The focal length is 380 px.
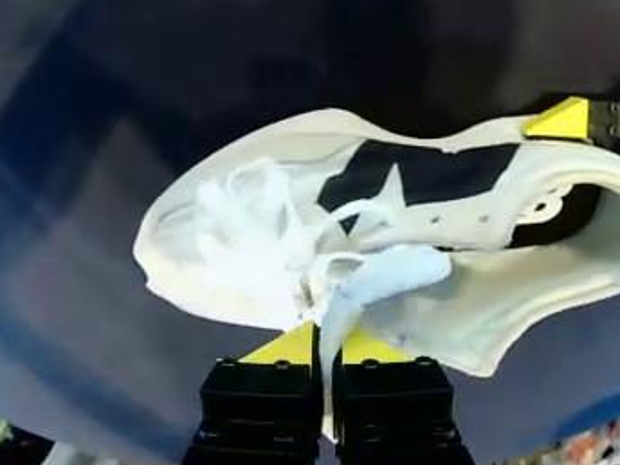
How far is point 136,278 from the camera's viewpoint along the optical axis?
26.9cm

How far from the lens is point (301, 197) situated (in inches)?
6.44

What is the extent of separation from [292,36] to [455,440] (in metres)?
0.200

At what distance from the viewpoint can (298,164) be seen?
0.176 metres

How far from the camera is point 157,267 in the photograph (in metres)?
0.193

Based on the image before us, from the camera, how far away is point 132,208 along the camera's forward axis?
0.800 ft

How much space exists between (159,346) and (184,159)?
16.9 centimetres

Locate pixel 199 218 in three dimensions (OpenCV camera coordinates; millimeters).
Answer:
(-52, -5, 175)

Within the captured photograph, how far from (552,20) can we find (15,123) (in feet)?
1.271

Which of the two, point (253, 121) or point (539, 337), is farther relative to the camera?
point (539, 337)

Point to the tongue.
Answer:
(377, 273)

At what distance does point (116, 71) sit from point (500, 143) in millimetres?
236

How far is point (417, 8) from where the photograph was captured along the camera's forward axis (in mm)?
178

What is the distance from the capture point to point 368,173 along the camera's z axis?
0.164 metres

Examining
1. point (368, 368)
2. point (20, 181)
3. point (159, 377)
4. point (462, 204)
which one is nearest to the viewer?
point (368, 368)

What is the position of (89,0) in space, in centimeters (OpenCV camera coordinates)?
(-14.8, -14.3, 18.3)

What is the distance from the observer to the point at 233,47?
19.5cm

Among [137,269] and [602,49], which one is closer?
[602,49]
